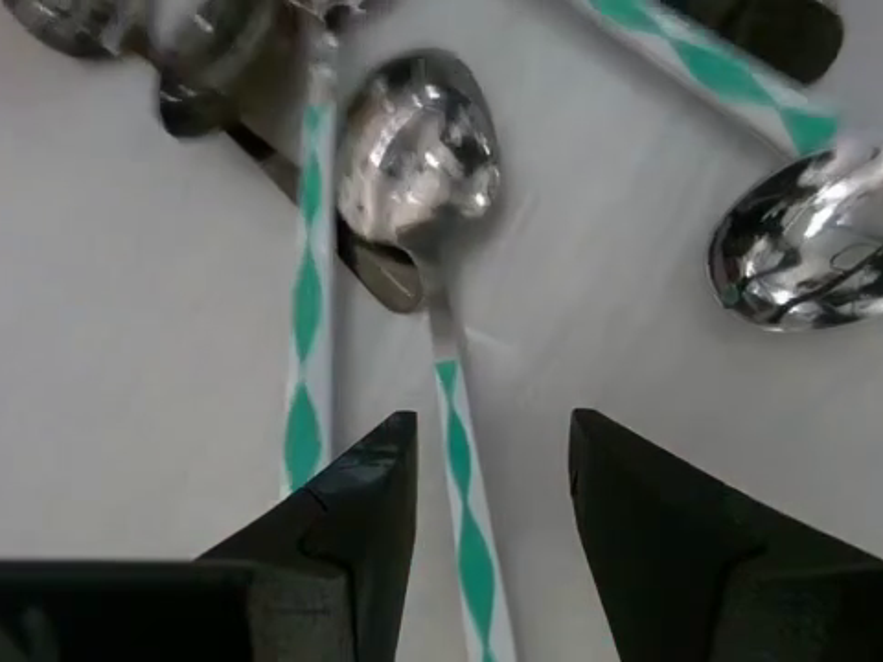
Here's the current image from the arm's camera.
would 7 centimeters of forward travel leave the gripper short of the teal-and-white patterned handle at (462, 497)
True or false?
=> False.
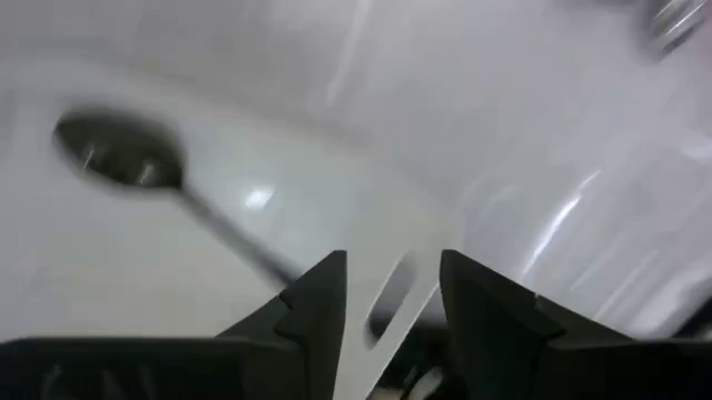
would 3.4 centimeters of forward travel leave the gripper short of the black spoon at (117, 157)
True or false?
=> True.
